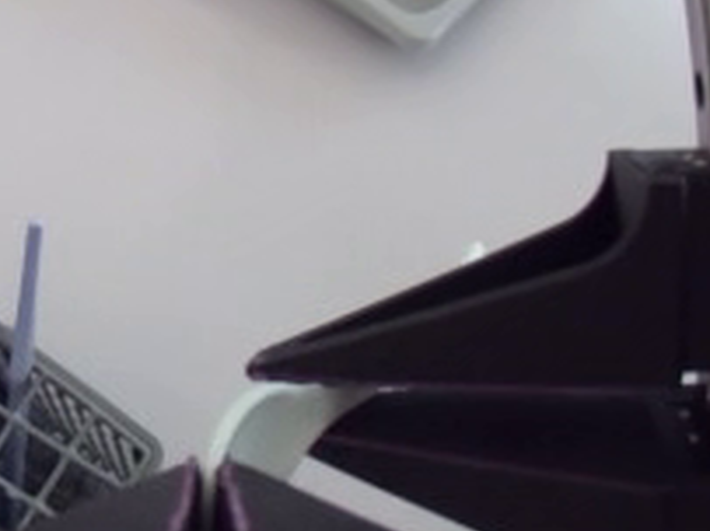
depth at the spot at pixel [103, 330]: 345 millimetres.
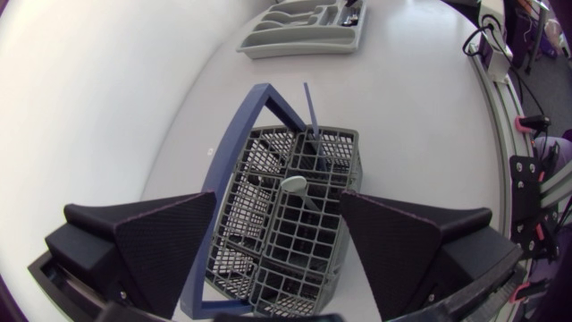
depth at the spot at pixel [157, 85]: 595 millimetres.
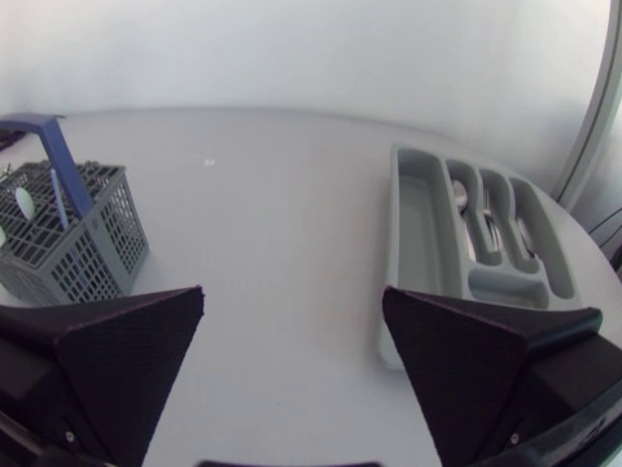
depth at the spot at pixel [437, 345]: 69 millimetres.
